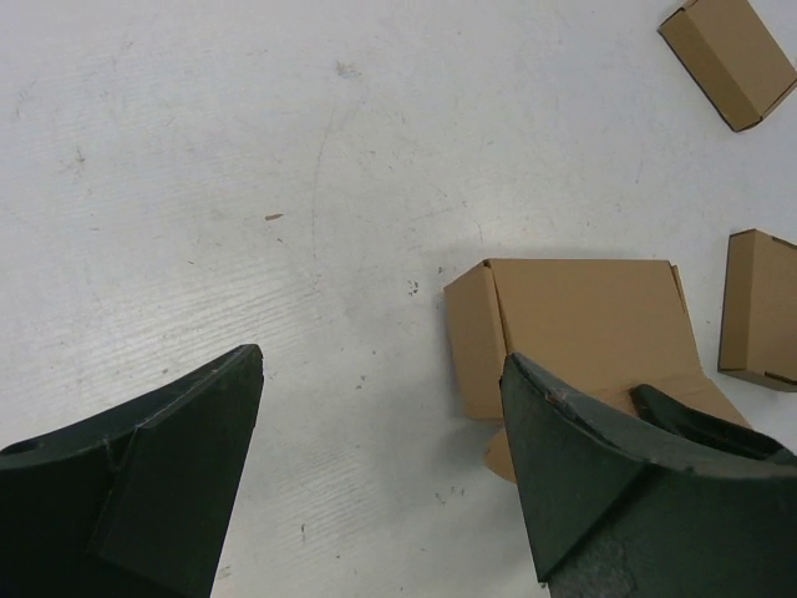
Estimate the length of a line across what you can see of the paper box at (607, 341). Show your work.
Physical span ≈ 17.4 cm
Edges: (450, 338), (694, 343)
Span in pixels = √((694 − 450)² + (343 − 338)²) = 244 px
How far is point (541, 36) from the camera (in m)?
0.428
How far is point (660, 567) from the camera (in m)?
0.062
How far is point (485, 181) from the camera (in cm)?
39.2
